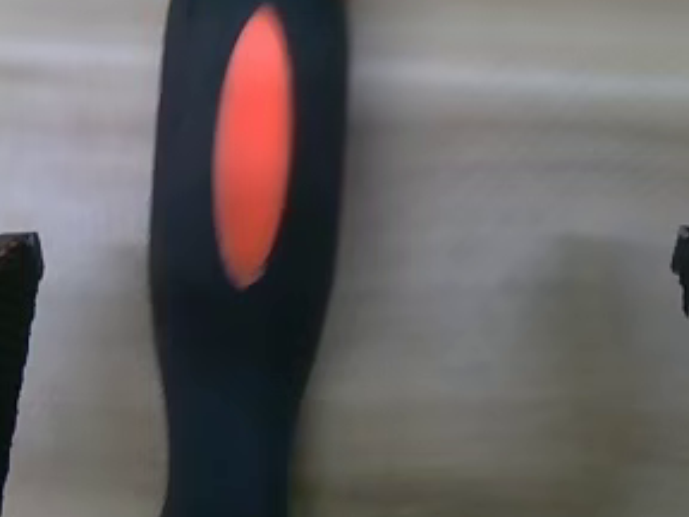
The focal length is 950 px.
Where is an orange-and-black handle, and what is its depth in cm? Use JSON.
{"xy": [252, 84], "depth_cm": 12.2}
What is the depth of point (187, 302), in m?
0.12
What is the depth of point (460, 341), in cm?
13.4
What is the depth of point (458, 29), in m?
0.14
